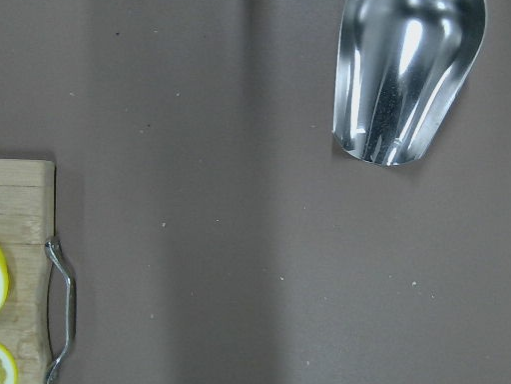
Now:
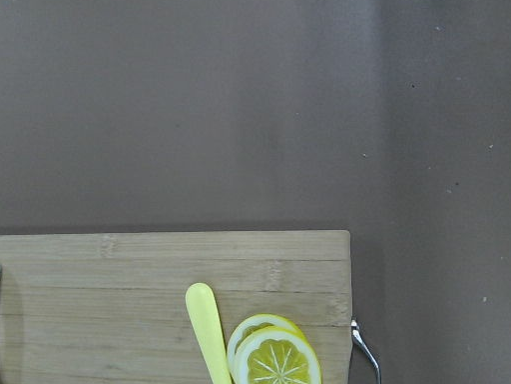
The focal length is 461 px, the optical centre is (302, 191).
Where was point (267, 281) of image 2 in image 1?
out of view
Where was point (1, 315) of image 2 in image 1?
out of view
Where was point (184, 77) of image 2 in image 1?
out of view
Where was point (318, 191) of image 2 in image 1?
[29, 124]
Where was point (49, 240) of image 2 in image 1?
out of view
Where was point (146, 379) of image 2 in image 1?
out of view
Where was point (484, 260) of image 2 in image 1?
[166, 192]
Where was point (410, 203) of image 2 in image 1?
[109, 140]
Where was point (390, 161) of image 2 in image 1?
[94, 101]
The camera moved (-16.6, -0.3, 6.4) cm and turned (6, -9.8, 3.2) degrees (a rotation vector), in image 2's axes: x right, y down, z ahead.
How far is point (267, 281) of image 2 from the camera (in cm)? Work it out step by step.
Same point in image 1: out of view, so can't triangulate
Estimated depth ≈ 32.7 cm
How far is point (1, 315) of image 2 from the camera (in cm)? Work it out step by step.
Same point in image 1: out of view, so can't triangulate
Estimated depth ≈ 37.4 cm
